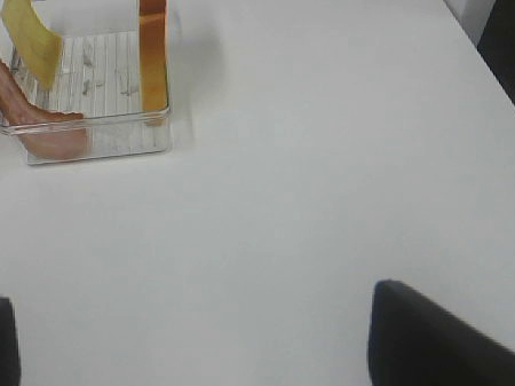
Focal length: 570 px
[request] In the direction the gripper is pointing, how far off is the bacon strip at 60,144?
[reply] 34.1 cm
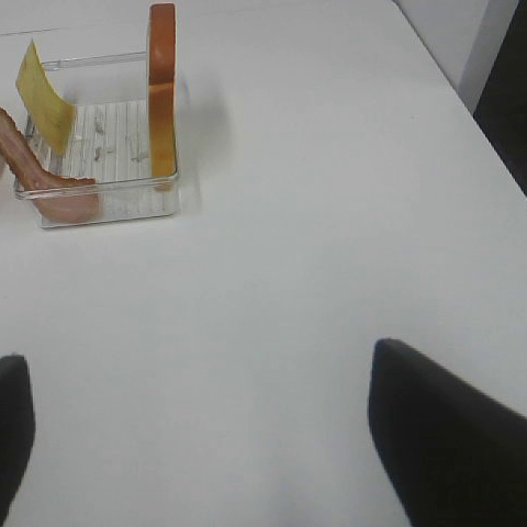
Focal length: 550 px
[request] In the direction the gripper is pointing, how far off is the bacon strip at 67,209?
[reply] 34.1 cm
